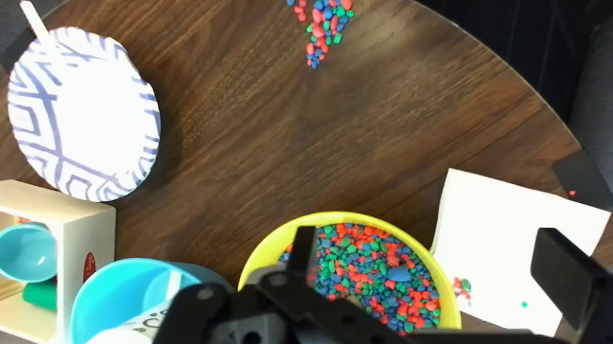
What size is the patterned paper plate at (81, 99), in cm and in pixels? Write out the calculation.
Actual size ≈ 15.0 cm
Opposite edges: (32, 42), (135, 188)
Apparent size = √((135 - 32)² + (188 - 42)²) = 179 px
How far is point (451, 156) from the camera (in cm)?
32.8
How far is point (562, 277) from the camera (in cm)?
13.7
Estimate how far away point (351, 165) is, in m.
0.348
